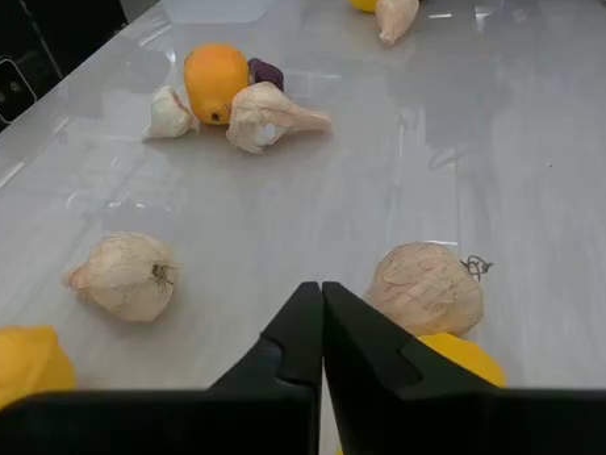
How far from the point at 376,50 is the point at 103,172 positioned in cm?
25.4

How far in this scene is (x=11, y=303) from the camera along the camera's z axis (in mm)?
211

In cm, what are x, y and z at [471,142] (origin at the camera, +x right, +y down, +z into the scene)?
(10.6, -5.4, 27.4)

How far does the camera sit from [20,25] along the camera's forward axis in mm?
2067

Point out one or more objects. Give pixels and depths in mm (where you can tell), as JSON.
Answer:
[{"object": "garlic bulb", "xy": [425, 289], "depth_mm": 156}, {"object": "orange fruit", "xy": [456, 359]}]

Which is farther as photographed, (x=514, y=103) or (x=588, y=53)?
(x=588, y=53)

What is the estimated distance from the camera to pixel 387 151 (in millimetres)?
275

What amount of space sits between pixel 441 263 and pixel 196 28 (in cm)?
41.2

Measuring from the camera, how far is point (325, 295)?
0.098 metres

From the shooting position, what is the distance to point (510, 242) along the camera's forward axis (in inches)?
8.45

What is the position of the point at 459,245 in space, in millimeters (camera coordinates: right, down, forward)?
(78, 9, 216)

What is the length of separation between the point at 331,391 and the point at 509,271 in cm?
14.4

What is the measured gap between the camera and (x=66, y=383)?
0.156 metres

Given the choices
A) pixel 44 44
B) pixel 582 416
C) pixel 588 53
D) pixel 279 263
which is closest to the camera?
pixel 582 416

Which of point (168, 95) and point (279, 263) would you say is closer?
point (279, 263)

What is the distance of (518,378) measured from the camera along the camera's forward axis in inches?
6.57

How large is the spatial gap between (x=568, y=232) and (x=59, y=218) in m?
0.286

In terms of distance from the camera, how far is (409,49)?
376 mm
